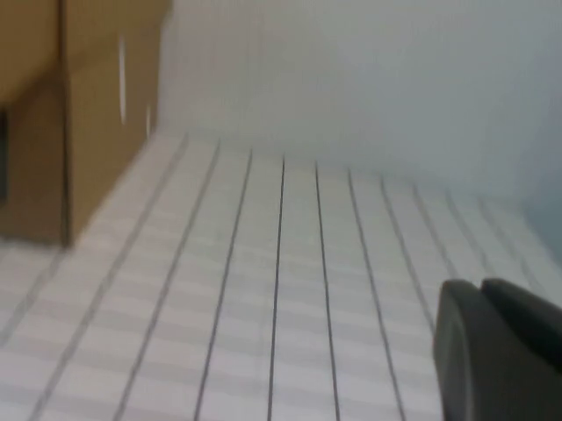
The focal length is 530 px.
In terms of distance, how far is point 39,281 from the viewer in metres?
0.392

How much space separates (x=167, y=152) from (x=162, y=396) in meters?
0.362

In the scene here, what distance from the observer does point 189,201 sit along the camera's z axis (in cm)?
52.9

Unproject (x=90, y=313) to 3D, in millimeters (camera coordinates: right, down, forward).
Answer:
(-127, 68, 372)

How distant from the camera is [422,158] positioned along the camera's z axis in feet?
2.313

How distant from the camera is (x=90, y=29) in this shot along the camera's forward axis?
0.468 meters

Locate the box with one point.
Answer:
(97, 115)

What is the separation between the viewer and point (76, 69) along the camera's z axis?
445 mm

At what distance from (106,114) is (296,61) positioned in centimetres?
25.9

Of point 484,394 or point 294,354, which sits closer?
point 484,394

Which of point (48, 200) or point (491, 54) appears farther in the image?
point (491, 54)

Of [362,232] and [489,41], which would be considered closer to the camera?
[362,232]

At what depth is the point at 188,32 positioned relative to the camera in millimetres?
671

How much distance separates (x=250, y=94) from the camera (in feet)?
2.277

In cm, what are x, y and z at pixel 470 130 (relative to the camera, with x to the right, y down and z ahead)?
(25.1, -11.1, 68.4)

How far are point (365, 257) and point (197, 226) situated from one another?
16.0 cm

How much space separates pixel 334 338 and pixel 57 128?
286 mm

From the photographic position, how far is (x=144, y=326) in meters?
0.370
